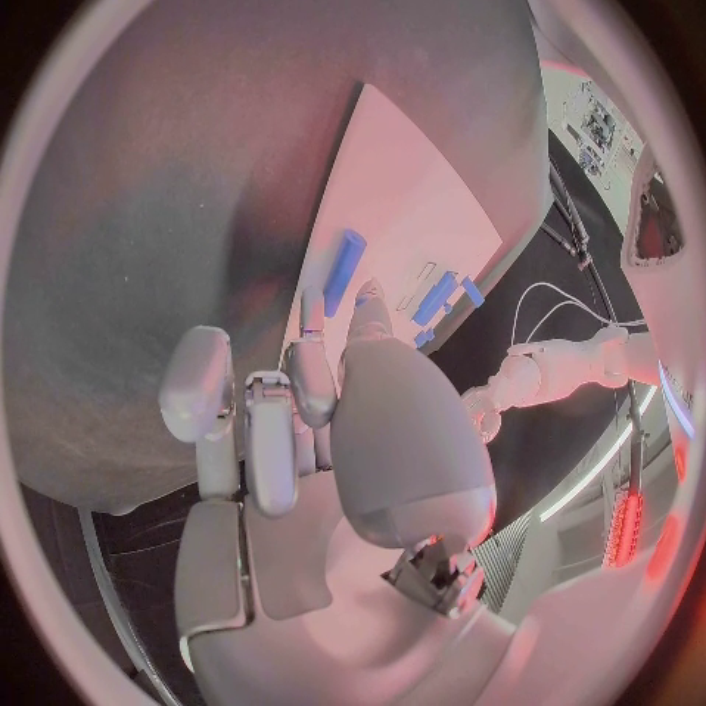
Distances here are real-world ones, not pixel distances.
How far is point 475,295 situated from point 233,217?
1.044 ft

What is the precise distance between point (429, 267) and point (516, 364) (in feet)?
1.127

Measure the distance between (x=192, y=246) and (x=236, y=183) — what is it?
1.17 inches

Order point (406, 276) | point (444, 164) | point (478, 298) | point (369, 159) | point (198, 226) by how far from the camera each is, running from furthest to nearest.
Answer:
point (478, 298) → point (406, 276) → point (444, 164) → point (369, 159) → point (198, 226)

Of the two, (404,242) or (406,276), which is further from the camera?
(406,276)

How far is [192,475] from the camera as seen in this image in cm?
26.0

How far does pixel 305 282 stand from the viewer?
0.123 metres

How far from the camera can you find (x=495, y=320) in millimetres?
662

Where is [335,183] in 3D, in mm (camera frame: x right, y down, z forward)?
(-8, -67, 84)

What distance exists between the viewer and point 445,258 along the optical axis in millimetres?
205

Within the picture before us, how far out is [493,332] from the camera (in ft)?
2.233

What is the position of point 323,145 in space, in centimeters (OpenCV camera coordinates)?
(-1.2, -7.4, 6.9)

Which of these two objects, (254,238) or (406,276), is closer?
(254,238)

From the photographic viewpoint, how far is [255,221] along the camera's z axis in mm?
78

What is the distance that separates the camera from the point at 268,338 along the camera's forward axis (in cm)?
14.5

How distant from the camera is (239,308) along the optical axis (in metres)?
0.108

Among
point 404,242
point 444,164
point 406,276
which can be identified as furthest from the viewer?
point 406,276

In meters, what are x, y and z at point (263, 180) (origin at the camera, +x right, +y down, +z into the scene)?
(-0.037, -0.058, 0.066)

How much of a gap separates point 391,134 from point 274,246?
77 millimetres

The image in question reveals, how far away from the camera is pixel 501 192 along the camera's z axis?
0.568ft

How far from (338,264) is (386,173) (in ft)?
0.169

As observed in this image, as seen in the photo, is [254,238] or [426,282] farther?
[426,282]

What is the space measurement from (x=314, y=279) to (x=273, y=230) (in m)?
0.042
